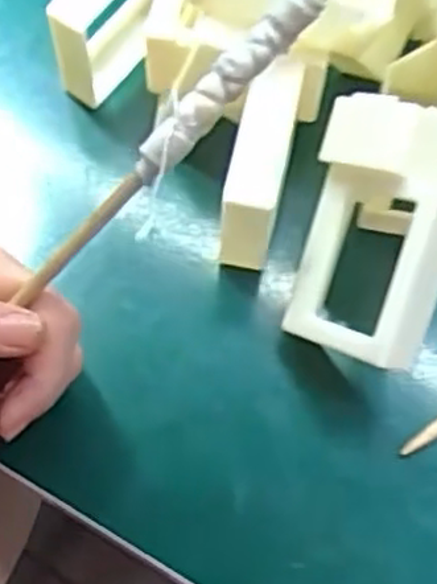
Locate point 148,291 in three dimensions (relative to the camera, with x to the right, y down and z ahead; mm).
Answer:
(-31, 0, 392)

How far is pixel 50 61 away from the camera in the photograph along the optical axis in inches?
17.01

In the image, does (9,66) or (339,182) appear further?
(9,66)

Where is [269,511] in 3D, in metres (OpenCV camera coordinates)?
(0.021, 0.089, 0.354)

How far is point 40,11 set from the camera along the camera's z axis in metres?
0.440

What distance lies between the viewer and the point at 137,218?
0.398 m

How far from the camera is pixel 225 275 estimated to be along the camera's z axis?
39.6 cm

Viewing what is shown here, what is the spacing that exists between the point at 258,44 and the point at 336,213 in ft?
0.346

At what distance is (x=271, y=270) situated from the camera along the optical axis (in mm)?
396

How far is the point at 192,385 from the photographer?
37.3cm

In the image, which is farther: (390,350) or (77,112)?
(77,112)

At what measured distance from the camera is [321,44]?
365 mm

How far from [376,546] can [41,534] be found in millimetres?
798

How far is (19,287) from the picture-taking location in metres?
0.304

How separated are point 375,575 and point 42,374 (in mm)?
155

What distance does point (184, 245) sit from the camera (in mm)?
398

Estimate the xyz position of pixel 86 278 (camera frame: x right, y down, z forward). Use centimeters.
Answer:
(-5.9, -0.6, 39.3)

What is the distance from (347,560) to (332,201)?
143mm

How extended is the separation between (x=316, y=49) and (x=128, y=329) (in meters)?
0.139

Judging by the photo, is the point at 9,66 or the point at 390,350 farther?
the point at 9,66

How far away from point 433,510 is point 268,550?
69 millimetres
